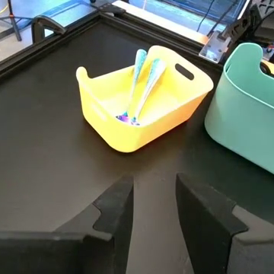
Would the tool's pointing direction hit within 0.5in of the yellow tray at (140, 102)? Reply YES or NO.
NO

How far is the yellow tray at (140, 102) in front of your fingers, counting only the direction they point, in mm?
322mm in the pointing direction.

